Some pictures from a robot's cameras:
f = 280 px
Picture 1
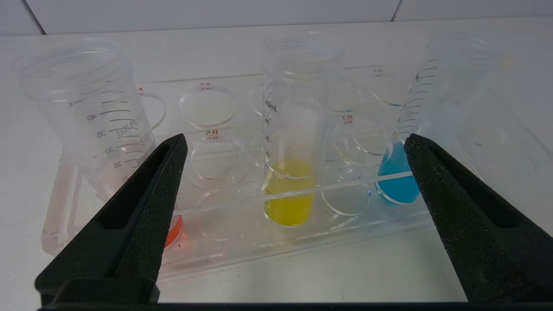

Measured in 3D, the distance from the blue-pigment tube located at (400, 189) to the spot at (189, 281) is one hundred fifty-three millimetres.
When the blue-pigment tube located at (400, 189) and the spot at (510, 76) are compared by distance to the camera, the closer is the blue-pigment tube located at (400, 189).
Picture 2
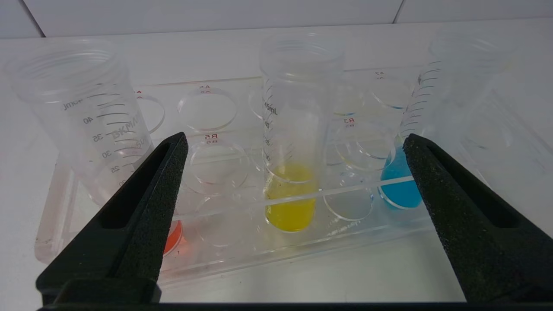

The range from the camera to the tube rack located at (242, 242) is one hundred seventy-nine millimetres.
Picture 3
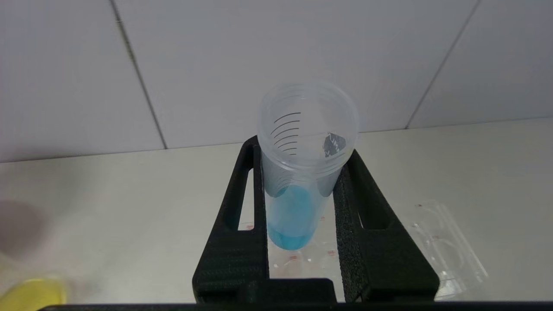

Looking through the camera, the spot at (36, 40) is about two hundred seventy-six millimetres away.
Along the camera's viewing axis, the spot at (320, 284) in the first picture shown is one hundred seventy-three millimetres out.
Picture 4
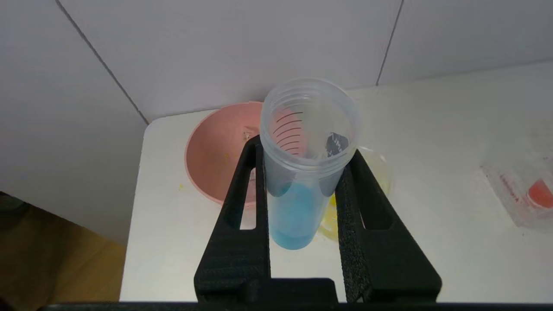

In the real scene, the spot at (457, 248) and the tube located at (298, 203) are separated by three hundred twenty-five millimetres, point to point.
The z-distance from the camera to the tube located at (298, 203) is one hundred fourteen millimetres.
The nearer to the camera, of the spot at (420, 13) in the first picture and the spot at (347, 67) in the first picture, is the spot at (347, 67) in the first picture.
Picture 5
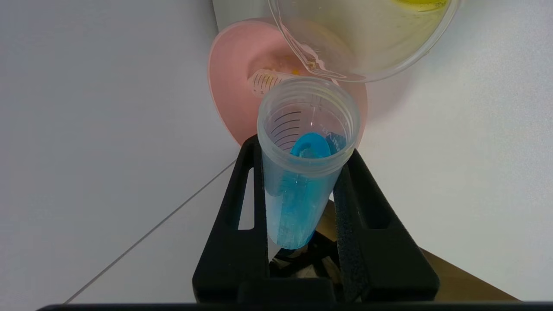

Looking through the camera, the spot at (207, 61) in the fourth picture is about three hundred eighty-nine millimetres away.
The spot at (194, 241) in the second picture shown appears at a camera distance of one hundred seventy-six millimetres.
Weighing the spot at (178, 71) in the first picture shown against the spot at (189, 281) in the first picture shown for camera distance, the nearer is the spot at (189, 281) in the first picture shown.
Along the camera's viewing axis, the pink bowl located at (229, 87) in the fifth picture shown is two hundred seventy-seven millimetres out.
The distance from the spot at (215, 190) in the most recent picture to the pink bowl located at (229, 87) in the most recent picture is two hundred two millimetres.
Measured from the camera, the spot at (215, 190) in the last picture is four hundred thirty millimetres away.
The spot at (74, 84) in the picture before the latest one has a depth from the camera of three hundred eighty-six millimetres.
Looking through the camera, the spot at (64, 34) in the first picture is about two hundred ninety millimetres away.
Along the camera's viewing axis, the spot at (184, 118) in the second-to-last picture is four hundred seventy-five millimetres out.
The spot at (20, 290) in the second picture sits one hundred fifty-five millimetres from the camera.
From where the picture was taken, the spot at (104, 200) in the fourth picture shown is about seven hundred fifteen millimetres away.
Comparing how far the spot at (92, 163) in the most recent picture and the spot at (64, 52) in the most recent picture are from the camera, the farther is the spot at (92, 163) in the most recent picture.
